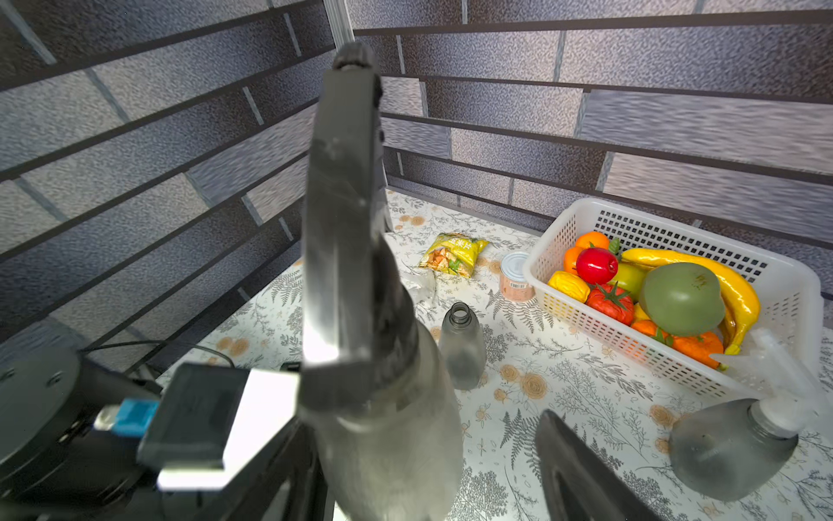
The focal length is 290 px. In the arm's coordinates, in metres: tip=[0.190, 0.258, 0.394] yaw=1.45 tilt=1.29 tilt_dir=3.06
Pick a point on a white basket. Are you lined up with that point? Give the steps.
White basket: at (586, 316)
Spot straight below the gripper: (422, 429)
Offset right in the picture ≈ 0.221 m
Offset up in the picture ≈ 0.251 m
Picture right, in the arm's axes = (cos(yaw), sin(yaw)) = (cos(1.45), sin(1.45)) = (0.121, 0.993)
Picture up, in the arm's axes = (-sin(yaw), cos(yaw)) = (-0.993, 0.121)
Move = offset right · picture right + offset up · picture up = 0.221 · (0.121, 0.993) + 0.251 · (-0.993, 0.121) = (-0.223, 0.250) m
Target = tip + move = (0.190, 0.258) + (-0.223, 0.250) = (-0.033, 0.508) m
Length of the move = √((-0.223)² + 0.250²) = 0.335 m
Lined up (within 0.02 m)? 0.335 ≥ 0.02, so no
